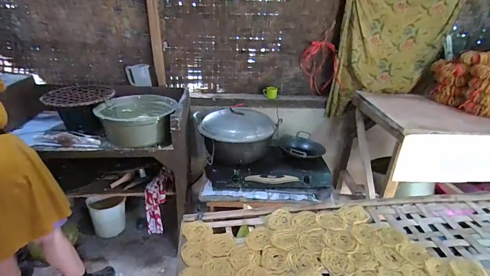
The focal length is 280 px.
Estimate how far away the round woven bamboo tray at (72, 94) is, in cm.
153.1
